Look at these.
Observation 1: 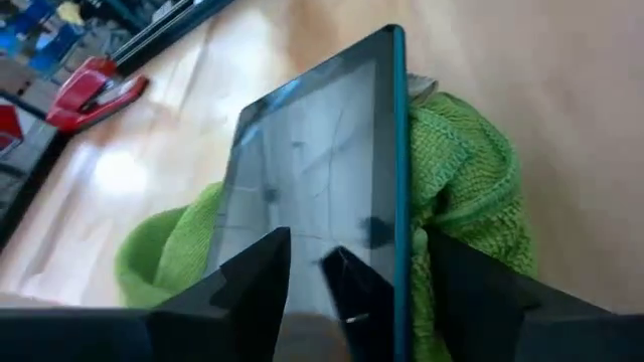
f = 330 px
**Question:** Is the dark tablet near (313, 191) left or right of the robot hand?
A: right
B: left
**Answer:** B: left

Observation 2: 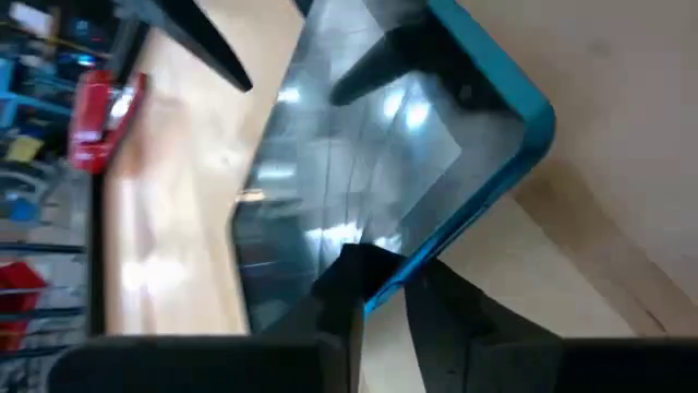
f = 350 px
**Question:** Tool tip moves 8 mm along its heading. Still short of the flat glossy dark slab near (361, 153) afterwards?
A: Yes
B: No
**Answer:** A: Yes

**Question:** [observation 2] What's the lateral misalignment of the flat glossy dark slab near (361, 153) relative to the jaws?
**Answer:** left by 7 mm

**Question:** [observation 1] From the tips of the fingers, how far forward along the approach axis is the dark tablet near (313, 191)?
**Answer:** 20 mm

